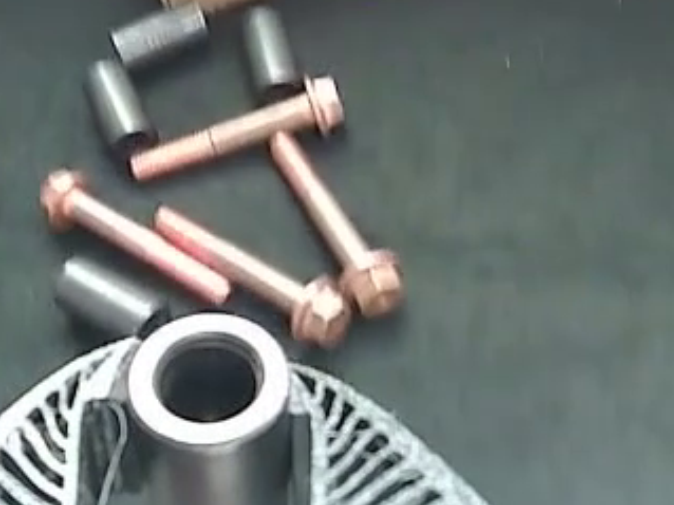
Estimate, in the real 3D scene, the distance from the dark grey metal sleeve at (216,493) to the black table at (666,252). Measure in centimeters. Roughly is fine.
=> approx. 21 cm
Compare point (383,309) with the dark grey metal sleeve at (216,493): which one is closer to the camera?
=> the dark grey metal sleeve at (216,493)
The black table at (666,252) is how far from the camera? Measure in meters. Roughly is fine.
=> approx. 0.30 m
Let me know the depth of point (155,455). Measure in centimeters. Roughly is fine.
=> approx. 12 cm
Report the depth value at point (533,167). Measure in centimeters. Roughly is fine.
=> approx. 32 cm
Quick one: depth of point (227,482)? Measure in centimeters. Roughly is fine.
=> approx. 12 cm
